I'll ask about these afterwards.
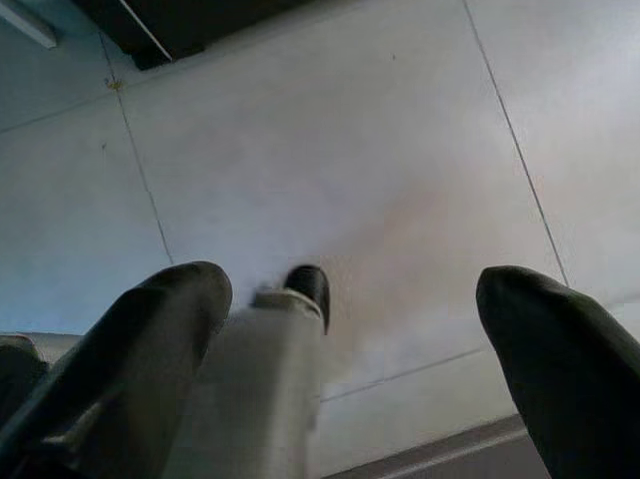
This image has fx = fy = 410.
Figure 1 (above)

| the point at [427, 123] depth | 63.5cm |
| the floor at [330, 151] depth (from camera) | 64.1cm |
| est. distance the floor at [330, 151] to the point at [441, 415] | 45.4cm |
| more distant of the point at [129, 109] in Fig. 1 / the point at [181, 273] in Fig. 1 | The point at [129, 109] in Fig. 1 |
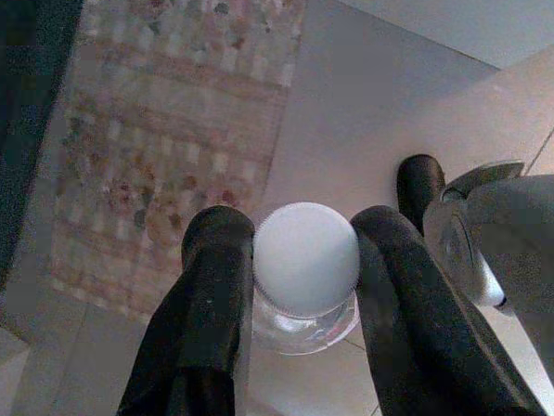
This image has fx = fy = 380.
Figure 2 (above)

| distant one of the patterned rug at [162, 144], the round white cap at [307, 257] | The patterned rug |
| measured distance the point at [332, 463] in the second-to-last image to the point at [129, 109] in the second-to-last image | 65.5cm |
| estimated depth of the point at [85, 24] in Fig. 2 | 66.9cm |
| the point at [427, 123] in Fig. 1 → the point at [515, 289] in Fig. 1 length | 59.4cm |
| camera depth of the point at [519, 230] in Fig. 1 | 63.9cm |
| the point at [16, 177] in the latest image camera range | 69.5cm |
